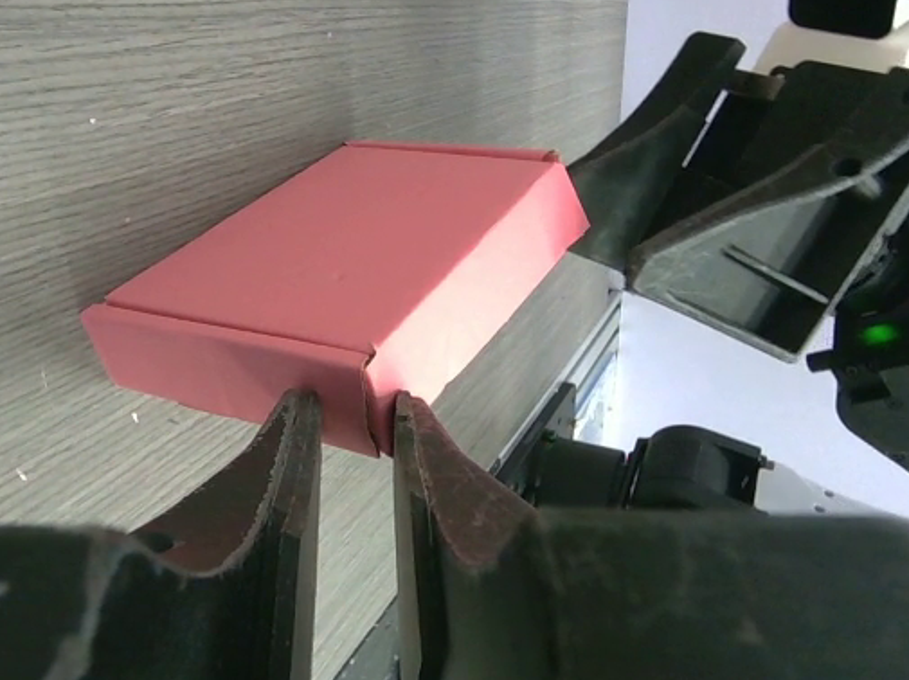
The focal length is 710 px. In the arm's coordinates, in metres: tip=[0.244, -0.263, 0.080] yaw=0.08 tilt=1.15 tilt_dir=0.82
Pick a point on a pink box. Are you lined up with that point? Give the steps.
Pink box: pixel (364, 279)
Going straight down, the gripper lands at: (244, 385)
Offset right in the image ~ 0.019 m
Offset up in the image ~ 0.024 m
Image right, in the arm's axes = (cos(yaw), sin(yaw)) = (cos(0.08), sin(0.08)) = (0.997, 0.080)
Image up, in the arm's axes = (-sin(yaw), cos(yaw)) = (-0.080, 0.997)
Move = offset right * image right + offset up * image up = 0.019 * (0.997, 0.080) + 0.024 * (-0.080, 0.997) = (0.017, 0.025) m
Goal = tip + move = (0.244, -0.263) + (0.017, 0.025) = (0.261, -0.238) m
Distance to move = sqrt(0.017**2 + 0.025**2) = 0.030 m
Lined up (within 0.02 m)? 0.030 >= 0.02, so no
